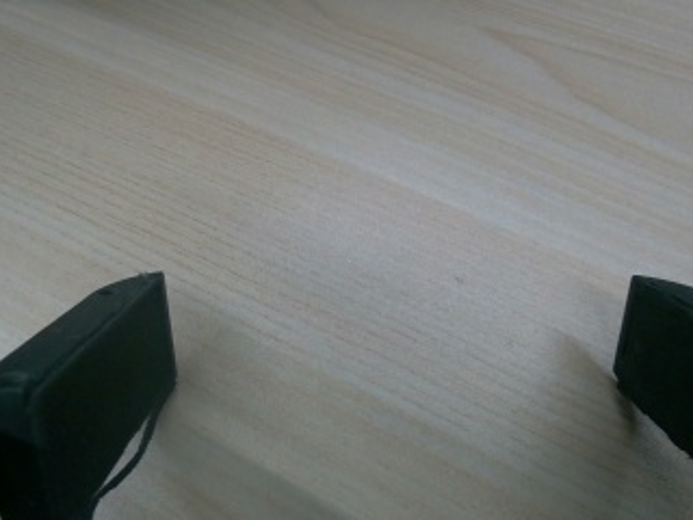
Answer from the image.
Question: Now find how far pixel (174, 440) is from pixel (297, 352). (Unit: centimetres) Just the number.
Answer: 3.0

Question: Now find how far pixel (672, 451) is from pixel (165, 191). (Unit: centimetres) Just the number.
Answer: 12.9

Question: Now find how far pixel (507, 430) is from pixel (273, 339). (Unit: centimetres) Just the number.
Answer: 5.3

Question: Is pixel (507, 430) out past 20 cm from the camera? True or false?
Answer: false

